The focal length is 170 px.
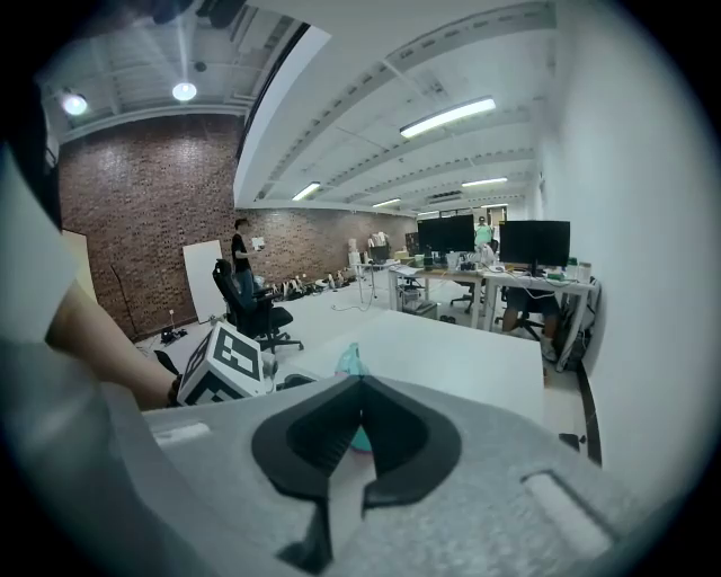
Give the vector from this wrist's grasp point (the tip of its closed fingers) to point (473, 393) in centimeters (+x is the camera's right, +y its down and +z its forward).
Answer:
(24.5, 17.1, 18.4)

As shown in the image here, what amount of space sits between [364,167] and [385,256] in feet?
7.26

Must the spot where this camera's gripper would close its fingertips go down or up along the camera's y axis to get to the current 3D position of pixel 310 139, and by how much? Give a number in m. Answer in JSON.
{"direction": "up", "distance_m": 2.217}

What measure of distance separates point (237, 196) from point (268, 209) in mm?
1051

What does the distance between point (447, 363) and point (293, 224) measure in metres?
5.05

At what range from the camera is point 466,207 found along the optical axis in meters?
4.64

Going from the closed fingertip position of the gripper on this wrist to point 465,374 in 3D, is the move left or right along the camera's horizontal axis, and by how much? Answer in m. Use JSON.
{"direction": "right", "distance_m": 0.259}

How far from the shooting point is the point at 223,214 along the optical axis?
10.439ft

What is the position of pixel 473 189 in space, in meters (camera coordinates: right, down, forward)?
(3.356, -2.992, 4.154)

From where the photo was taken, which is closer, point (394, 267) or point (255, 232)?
point (394, 267)

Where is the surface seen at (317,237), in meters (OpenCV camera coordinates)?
(-1.403, -1.608, 5.049)

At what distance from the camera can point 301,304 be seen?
3.49 meters

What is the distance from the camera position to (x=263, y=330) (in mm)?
1484

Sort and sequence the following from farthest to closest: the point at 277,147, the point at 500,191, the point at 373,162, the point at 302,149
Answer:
the point at 500,191 → the point at 373,162 → the point at 302,149 → the point at 277,147

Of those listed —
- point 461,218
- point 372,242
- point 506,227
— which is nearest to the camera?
point 506,227

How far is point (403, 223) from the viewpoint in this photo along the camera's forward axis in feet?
19.91

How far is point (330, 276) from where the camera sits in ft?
14.50

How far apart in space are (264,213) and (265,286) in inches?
76.36

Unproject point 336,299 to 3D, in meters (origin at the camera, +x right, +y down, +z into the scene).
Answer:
(-0.551, 0.217, 3.553)

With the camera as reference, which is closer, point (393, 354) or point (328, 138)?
point (393, 354)

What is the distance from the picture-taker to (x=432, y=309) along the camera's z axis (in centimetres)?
201.7

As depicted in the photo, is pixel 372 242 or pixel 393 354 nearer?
pixel 393 354

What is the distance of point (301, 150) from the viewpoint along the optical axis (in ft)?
6.96

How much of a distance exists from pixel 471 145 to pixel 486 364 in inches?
158.82

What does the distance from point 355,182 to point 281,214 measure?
2.21 meters

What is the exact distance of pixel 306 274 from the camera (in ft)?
16.29

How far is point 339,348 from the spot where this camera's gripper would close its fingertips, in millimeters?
456
